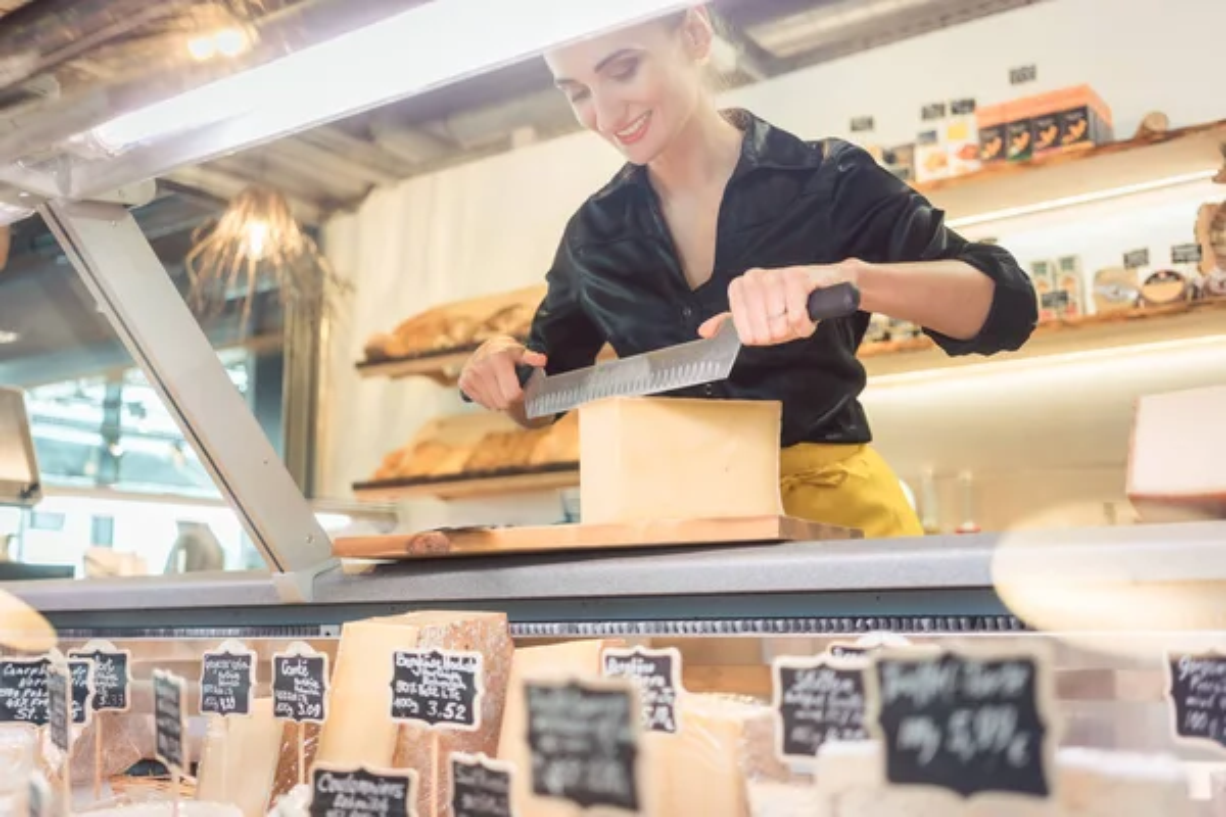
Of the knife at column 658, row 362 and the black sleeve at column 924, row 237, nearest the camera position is the knife.
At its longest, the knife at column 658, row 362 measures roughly 0.4 m.
